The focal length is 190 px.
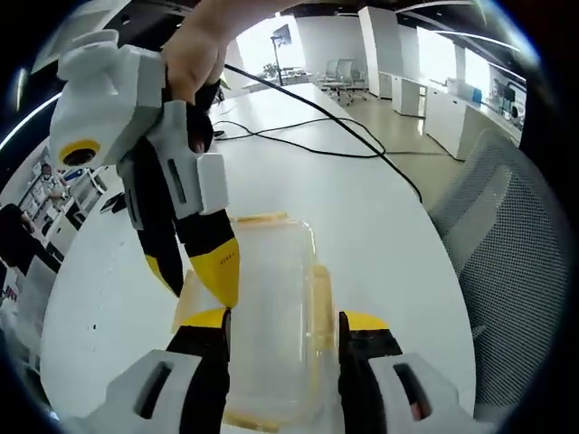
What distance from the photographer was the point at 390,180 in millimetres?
297

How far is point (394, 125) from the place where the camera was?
2375 mm

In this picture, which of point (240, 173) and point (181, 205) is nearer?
point (181, 205)

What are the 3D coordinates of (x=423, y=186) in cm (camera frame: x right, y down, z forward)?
(127.2, -34.3, 142.0)

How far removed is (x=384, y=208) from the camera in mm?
257

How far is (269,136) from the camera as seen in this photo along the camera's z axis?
1.684 feet

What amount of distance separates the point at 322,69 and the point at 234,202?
16.675 ft

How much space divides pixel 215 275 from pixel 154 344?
0.640 feet

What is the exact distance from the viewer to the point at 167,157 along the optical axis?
8.4cm

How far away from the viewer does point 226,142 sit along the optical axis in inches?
21.78

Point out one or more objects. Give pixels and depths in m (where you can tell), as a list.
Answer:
- grey mesh chair (507, 244)
- clear plastic food container (271, 325)
- white tabletop (380, 235): 0.228 m
- yellow latch (320, 298)
- black cable (314, 151)

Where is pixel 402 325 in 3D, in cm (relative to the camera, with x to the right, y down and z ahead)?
(11.8, 10.4, 14.9)

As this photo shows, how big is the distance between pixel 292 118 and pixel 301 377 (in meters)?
0.68

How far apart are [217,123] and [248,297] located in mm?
846

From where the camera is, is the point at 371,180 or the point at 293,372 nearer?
the point at 293,372

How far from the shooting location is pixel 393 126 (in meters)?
2.36

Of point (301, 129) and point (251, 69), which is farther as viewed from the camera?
point (251, 69)

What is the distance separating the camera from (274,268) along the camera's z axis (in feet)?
0.74
